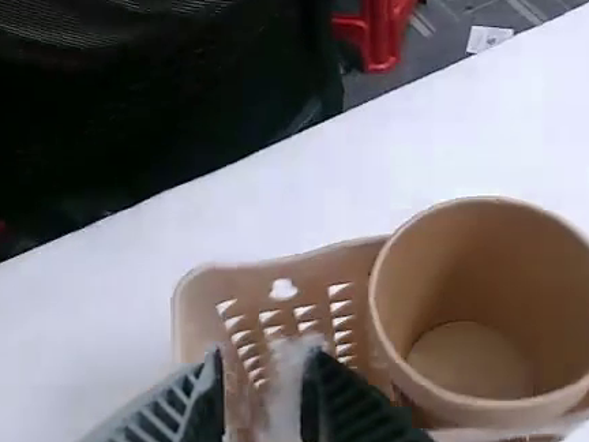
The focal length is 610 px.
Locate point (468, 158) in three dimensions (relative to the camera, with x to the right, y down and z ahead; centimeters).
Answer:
(12.1, -4.3, 44.2)

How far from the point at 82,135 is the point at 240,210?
0.32 m

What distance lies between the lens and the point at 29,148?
677mm

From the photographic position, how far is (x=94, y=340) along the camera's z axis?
0.40 m

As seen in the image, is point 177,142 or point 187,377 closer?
point 187,377

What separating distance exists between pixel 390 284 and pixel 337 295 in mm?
34

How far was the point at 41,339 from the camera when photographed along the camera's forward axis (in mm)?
399

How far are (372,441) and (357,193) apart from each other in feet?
1.11

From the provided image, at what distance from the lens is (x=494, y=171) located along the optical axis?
1.424ft

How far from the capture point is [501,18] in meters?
1.57

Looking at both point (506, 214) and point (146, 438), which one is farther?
point (506, 214)

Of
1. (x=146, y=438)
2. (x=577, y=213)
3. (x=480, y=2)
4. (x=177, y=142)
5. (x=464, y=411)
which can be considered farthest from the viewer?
(x=480, y=2)

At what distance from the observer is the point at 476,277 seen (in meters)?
0.26

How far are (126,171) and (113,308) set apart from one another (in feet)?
1.19

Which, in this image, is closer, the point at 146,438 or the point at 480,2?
the point at 146,438

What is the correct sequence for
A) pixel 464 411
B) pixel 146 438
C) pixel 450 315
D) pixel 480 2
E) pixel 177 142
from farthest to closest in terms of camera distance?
pixel 480 2
pixel 177 142
pixel 450 315
pixel 464 411
pixel 146 438

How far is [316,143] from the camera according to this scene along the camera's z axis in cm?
46.5

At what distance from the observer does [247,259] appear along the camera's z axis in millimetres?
416

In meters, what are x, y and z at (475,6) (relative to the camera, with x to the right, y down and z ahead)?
(0.450, -0.536, 1.609)

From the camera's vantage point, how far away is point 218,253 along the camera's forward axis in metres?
0.42

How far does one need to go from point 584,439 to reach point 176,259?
0.27 meters

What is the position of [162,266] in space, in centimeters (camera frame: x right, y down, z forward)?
(-9.1, 3.2, 42.1)

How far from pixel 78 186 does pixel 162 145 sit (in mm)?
118
